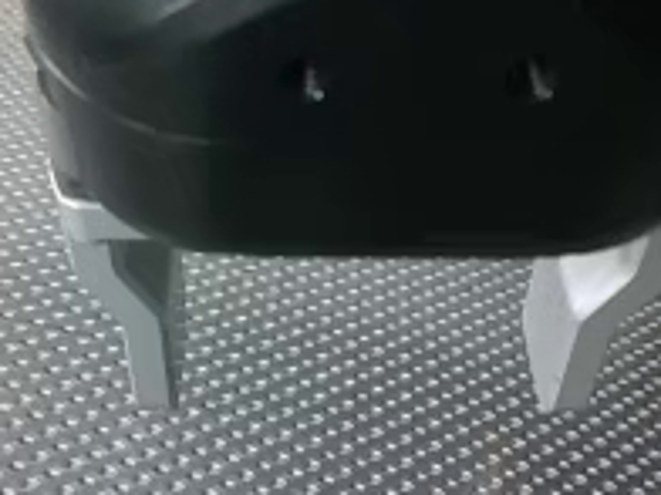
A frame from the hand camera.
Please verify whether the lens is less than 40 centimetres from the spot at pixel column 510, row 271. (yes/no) no
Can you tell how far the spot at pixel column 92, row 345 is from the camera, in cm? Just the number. 65.9
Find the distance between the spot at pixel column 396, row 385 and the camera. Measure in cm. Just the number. 70.5
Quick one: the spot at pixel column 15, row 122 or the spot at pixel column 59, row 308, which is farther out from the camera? spot at pixel column 15, row 122
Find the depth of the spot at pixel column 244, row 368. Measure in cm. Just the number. 67.8
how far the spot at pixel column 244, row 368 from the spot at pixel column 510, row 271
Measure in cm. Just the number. 27.6
